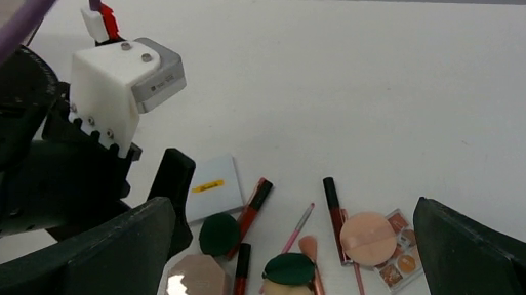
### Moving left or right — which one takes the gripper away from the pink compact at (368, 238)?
left

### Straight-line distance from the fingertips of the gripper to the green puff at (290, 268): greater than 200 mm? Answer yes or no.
yes

